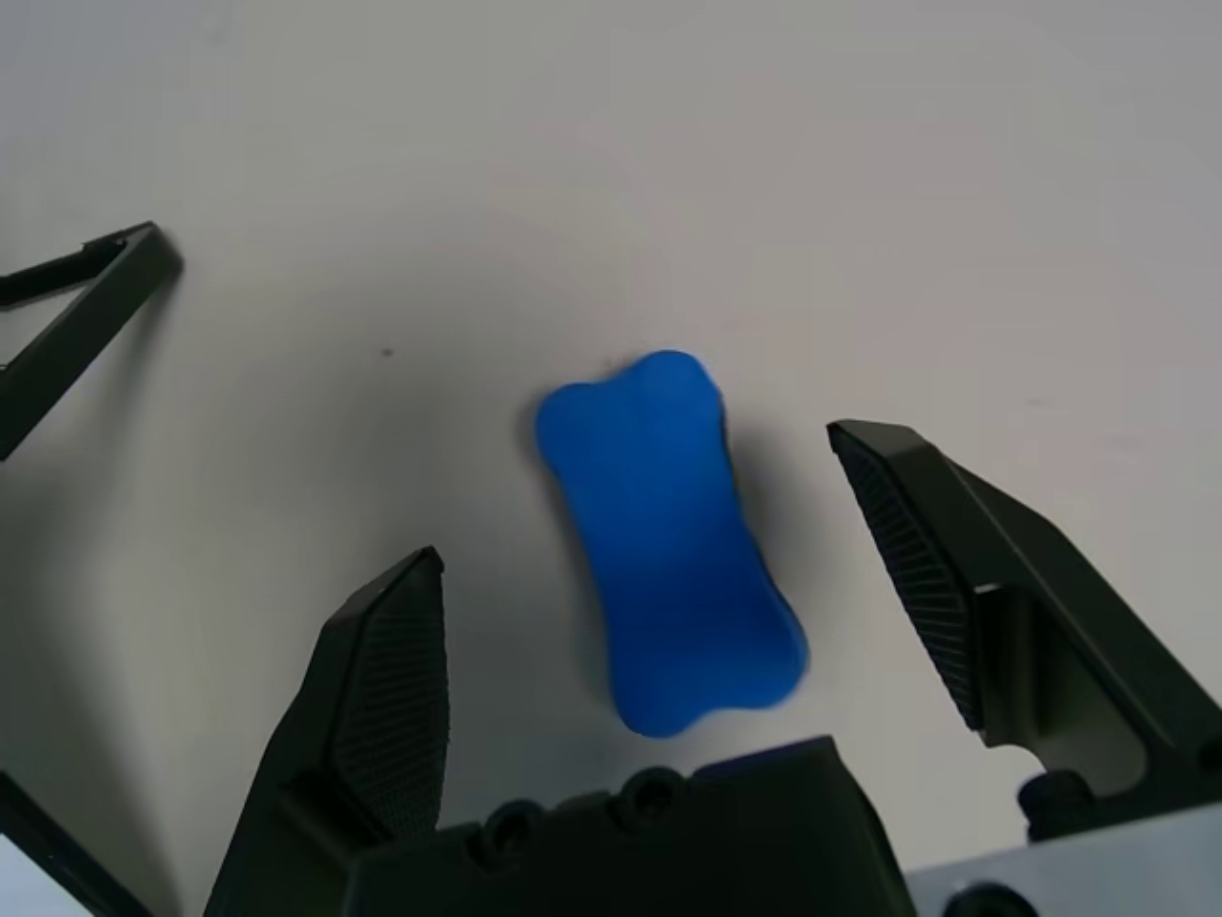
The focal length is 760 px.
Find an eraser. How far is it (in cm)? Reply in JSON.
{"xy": [671, 547], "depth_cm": 14.0}
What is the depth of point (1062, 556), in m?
0.078
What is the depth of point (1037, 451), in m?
0.141
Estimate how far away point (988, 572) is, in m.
0.078
